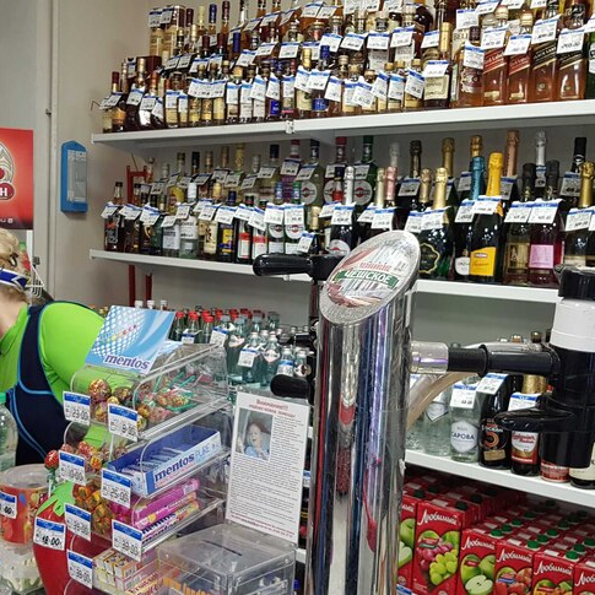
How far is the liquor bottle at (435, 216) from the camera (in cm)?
245.1
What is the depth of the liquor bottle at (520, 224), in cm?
227.5
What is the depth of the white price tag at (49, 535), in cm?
125.8
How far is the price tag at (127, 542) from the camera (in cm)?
113.0
